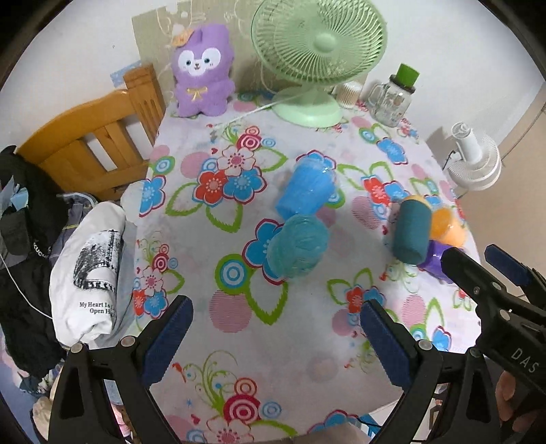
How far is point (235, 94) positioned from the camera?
447mm

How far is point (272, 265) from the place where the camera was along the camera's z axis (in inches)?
11.02

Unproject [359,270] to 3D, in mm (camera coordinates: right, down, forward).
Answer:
(127, 49, 298)

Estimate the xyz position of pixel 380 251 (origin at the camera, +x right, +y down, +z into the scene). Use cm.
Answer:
(17.2, 2.1, 31.2)

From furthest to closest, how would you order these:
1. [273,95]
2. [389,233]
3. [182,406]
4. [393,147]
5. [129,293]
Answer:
1. [273,95]
2. [393,147]
3. [129,293]
4. [389,233]
5. [182,406]

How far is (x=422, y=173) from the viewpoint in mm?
398

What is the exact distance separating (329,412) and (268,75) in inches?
27.57

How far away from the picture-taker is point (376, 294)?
28.5 centimetres

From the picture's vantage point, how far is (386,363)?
72 millimetres

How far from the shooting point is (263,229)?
311 mm

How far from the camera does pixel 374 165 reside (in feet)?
1.262

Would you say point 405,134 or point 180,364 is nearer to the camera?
point 180,364

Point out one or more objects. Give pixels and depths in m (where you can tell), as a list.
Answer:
- bright blue cup (305, 191): 0.273 m
- clear teal cup (297, 251)
- orange cup (445, 227): 0.274 m
- dark teal cup (411, 236): 0.271 m
- purple cup (435, 261): 0.267 m
- wooden chair (73, 162)

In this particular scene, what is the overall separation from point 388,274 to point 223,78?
1.622 ft

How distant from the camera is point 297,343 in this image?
25.3cm

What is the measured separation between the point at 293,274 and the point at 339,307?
0.278 feet

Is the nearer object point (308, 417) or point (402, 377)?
point (402, 377)

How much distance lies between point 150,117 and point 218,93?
8.08 inches
